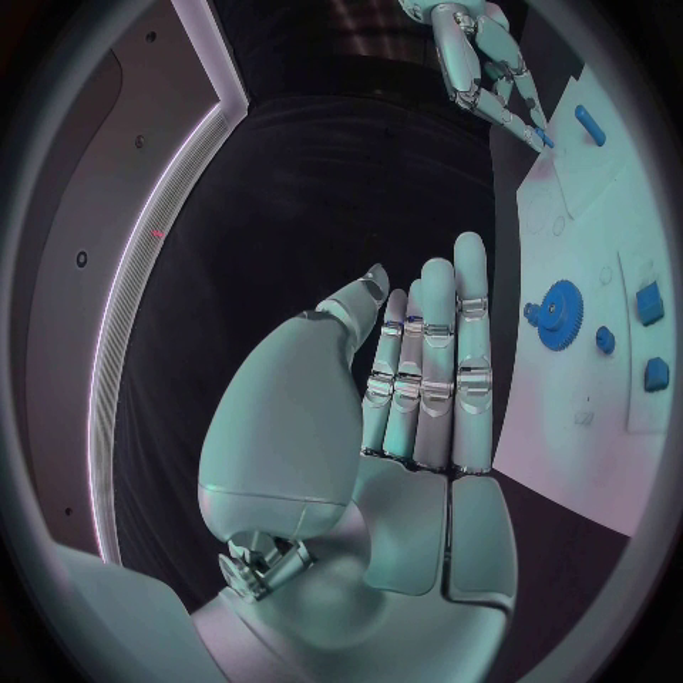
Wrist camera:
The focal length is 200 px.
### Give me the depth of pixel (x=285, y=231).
The depth is 26.7 in.

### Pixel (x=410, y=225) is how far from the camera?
24.2 in.

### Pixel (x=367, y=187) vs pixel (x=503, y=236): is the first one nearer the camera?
No.

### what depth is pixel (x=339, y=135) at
It's about 29.0 in away.

